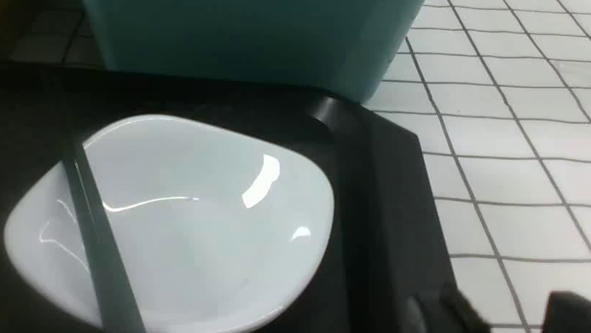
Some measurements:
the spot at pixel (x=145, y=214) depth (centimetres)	31.7
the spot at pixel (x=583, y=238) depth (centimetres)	34.2
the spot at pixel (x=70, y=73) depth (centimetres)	40.8
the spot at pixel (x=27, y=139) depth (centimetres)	35.8
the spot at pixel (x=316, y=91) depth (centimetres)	40.2
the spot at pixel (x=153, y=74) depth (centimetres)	40.6
